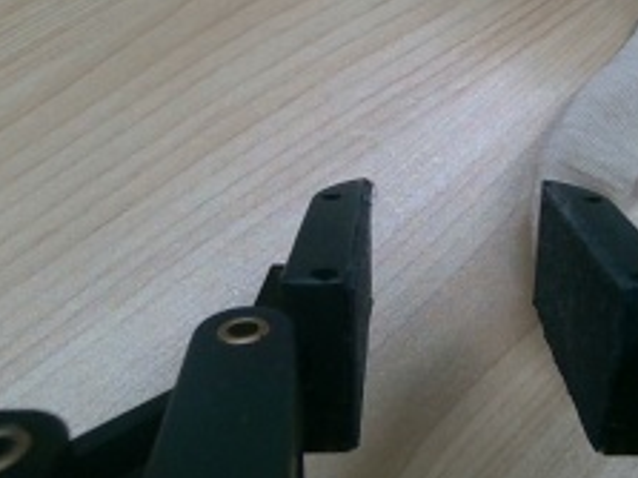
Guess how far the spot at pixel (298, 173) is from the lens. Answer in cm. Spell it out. Sixteen centimetres
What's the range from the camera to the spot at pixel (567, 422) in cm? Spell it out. Twelve centimetres
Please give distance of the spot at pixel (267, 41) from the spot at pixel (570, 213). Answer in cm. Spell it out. Twelve centimetres
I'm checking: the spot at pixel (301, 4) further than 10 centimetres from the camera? Yes
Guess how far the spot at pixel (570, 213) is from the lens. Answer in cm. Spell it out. Nine centimetres
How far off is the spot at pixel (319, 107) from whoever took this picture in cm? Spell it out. Seventeen centimetres
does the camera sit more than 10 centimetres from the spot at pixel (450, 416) Yes
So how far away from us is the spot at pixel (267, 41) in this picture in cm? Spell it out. Eighteen centimetres
